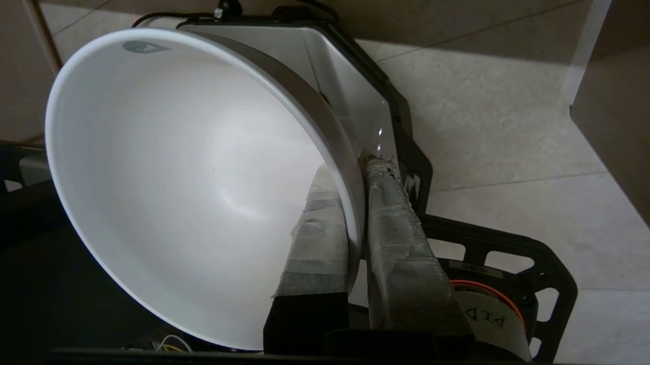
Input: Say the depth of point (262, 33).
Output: ~49.5 centimeters
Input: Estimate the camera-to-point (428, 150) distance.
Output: ~76.9 centimeters
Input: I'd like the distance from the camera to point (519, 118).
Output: ~66.8 centimeters
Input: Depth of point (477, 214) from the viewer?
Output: ~81.6 centimeters
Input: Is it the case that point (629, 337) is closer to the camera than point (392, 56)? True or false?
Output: False
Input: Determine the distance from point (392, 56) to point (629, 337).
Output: ~97.1 centimeters
